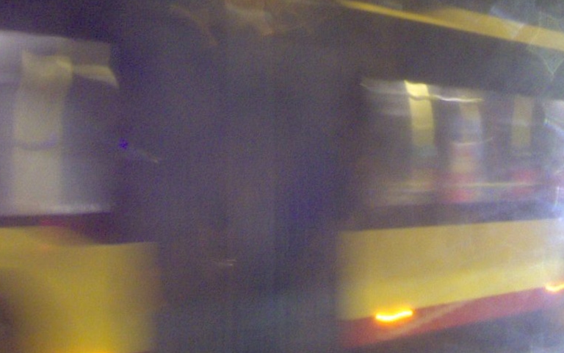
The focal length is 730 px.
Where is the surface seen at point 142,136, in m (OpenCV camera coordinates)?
(-0.82, -0.23, 4.52)

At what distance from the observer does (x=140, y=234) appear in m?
4.45

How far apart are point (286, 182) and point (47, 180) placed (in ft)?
5.25

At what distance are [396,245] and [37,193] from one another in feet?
8.91

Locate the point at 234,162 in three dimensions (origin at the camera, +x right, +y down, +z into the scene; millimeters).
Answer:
(-303, -87, 4896)

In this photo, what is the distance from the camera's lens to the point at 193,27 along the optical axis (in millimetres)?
4706

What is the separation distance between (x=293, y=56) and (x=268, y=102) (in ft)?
1.30

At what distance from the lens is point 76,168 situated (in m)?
4.29

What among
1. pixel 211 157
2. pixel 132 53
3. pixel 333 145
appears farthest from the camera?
pixel 333 145

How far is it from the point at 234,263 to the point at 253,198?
17.3 inches

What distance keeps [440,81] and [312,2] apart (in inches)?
53.0

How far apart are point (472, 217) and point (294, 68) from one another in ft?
6.82

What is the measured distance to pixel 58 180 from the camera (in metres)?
4.23

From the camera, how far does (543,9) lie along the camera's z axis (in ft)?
22.4

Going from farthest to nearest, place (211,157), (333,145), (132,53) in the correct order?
(333,145) > (211,157) > (132,53)

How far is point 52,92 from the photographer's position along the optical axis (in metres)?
4.21

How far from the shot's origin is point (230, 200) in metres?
4.88

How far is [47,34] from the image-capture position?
4224 millimetres

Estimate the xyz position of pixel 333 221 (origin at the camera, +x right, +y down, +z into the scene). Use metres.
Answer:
(0.39, 0.31, 5.30)

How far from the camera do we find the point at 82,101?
4290mm

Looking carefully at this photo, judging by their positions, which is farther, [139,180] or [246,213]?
[246,213]

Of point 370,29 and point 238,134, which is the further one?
point 370,29
